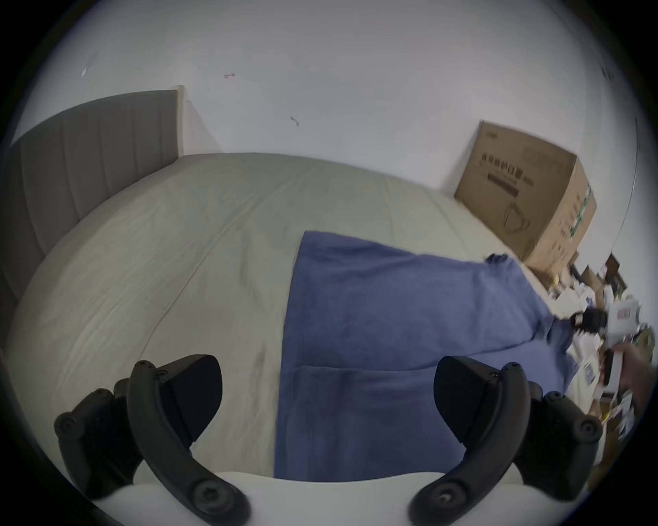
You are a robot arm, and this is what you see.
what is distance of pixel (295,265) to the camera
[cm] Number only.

25.7

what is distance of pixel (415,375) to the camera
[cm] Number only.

16.5

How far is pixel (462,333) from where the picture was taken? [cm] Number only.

21.7

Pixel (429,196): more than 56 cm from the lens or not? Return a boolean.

True

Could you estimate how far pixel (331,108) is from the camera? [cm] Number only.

67.5

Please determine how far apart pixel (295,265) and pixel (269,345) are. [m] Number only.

0.117

